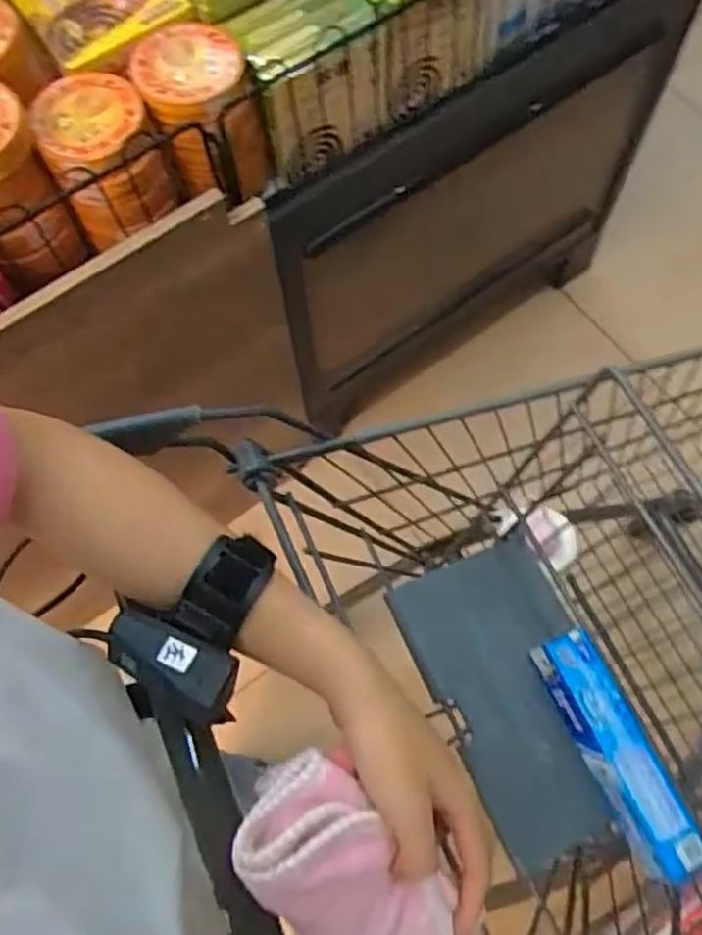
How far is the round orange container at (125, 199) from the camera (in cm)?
72.0
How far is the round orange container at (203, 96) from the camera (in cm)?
76.3
